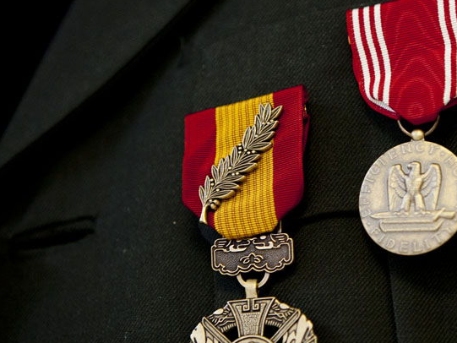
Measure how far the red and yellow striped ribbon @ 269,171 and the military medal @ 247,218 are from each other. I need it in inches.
~0.6 inches

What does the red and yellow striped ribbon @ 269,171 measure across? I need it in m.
About 0.034 meters, judging by the image.

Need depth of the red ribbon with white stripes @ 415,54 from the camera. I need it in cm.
It's about 28.2 centimeters away.

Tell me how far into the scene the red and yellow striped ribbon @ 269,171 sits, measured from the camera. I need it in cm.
I'd say 28.5 centimeters.

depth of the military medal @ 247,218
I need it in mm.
Somewhere near 282 millimeters.

